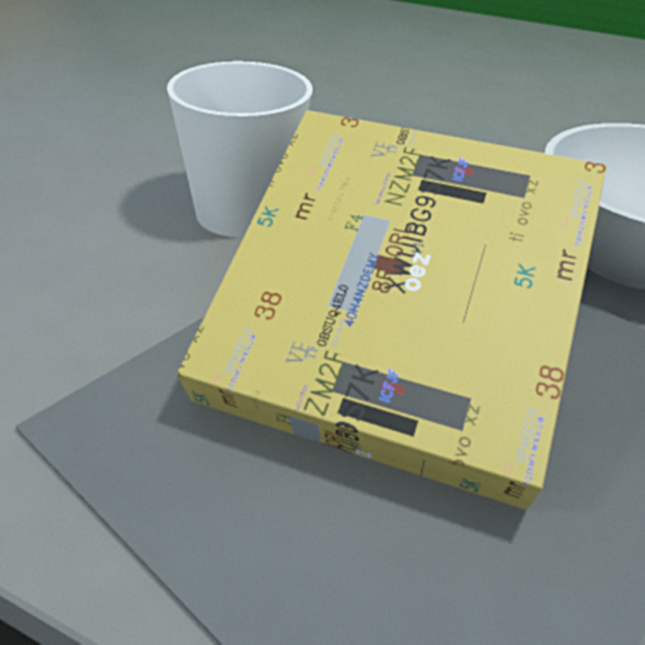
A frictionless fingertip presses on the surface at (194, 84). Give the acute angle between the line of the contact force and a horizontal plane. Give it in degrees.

9

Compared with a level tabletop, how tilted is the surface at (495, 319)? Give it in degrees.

22

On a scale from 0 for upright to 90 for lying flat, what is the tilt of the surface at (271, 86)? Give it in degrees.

9

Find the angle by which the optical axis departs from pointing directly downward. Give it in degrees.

51

